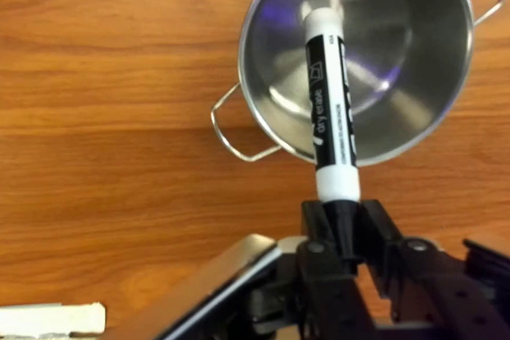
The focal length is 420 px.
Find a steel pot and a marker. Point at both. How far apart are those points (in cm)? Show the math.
Steel pot: pixel (410, 24), depth: about 21.2 cm
Marker: pixel (338, 183), depth: about 16.5 cm
Difference across the image: about 9.0 cm
Depth difference = 21.2 - 16.5 = 4.7 cm
Total distance = sqrt(difference across the image^2 + depth difference^2) = sqrt(9.0^2 + 4.7^2) = 10.2 cm
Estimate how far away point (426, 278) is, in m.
0.10
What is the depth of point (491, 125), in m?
0.25
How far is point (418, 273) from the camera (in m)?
0.11
